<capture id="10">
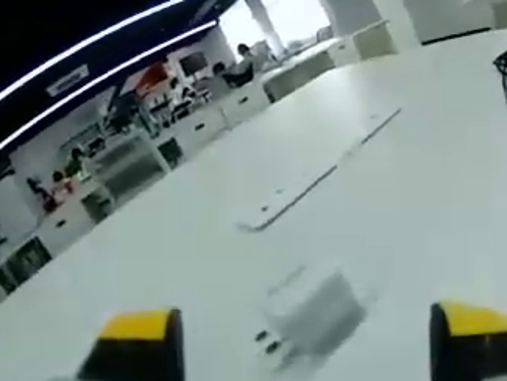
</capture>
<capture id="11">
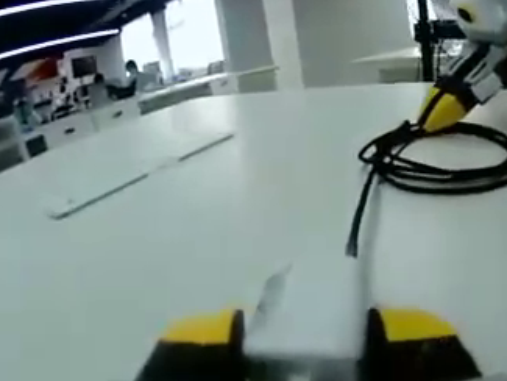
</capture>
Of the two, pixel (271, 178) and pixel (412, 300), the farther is pixel (271, 178).
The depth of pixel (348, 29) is 479.1 cm.
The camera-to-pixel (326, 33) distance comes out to 503.9 cm.
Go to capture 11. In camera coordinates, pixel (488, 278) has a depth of 12.6 cm.
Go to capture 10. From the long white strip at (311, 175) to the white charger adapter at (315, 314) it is 25.3 cm.
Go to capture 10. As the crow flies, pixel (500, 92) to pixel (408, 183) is 21.1 cm.
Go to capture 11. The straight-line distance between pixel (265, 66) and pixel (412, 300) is 478.4 cm.
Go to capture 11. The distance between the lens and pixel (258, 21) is 432.6 cm.
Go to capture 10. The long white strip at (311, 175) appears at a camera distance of 41.2 cm.
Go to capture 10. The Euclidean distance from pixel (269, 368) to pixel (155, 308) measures 17.8 cm.
